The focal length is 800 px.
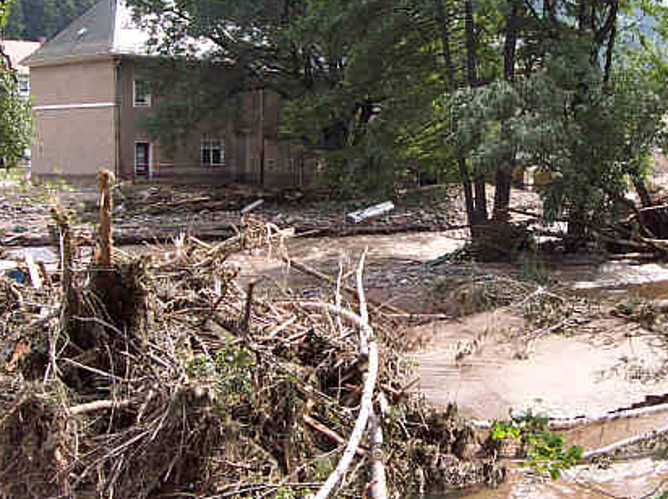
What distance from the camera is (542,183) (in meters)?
17.4

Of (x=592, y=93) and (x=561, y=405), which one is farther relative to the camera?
(x=592, y=93)

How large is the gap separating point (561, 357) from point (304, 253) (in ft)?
40.3

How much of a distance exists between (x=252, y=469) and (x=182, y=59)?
28425mm

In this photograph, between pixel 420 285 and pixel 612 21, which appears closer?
pixel 420 285

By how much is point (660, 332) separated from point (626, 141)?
8415 mm

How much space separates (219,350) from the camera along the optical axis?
17.6 feet

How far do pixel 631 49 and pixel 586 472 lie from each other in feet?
52.5

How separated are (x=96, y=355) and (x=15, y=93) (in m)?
10.6

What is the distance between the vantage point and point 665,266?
17811 millimetres

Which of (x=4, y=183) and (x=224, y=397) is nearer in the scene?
(x=224, y=397)

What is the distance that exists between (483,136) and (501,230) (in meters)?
2.93

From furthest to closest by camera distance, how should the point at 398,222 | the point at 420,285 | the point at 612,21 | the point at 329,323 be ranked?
1. the point at 398,222
2. the point at 612,21
3. the point at 420,285
4. the point at 329,323

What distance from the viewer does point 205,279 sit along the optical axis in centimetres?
646

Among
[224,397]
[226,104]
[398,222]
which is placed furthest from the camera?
[226,104]

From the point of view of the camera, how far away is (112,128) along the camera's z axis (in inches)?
1387

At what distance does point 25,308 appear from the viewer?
609 cm

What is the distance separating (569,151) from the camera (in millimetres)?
16345

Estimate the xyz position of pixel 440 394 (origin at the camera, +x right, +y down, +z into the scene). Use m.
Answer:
(1.18, 1.60, 8.76)

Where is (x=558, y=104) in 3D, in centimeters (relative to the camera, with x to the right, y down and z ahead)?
(461, -298, 1613)

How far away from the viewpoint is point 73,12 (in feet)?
252

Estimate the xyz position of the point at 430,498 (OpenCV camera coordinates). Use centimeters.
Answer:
(79, 204, 651)

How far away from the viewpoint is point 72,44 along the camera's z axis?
1506 inches
